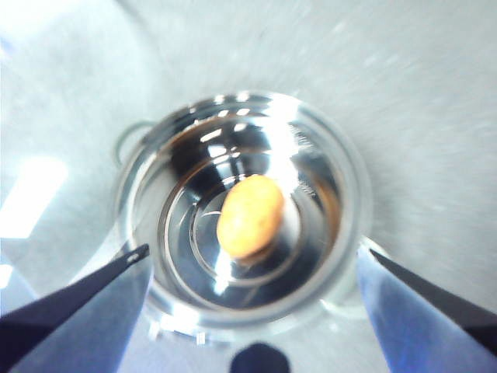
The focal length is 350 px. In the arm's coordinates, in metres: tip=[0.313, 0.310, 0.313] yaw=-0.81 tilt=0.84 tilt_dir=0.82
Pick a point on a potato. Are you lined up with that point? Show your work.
Potato: at (250, 217)
Going straight down, the gripper lands at: (266, 311)
Offset right in the image: about -0.015 m
Offset up in the image: about 0.087 m
Image right, in the arm's axes = (cos(yaw), sin(yaw)) = (cos(-0.81), sin(-0.81)) = (0.689, -0.724)
Image up, in the arm's axes = (-sin(yaw), cos(yaw)) = (0.724, 0.689)
Move = offset right * image right + offset up * image up = -0.015 * (0.689, -0.724) + 0.087 * (0.724, 0.689) = (0.053, 0.071) m
Target = tip + move = (0.313, 0.310) + (0.053, 0.071) = (0.366, 0.381) m
Distance to move = sqrt(0.053^2 + 0.071^2) = 0.089 m
Lined up (within 0.02 m)? 0.089 >= 0.02, so no
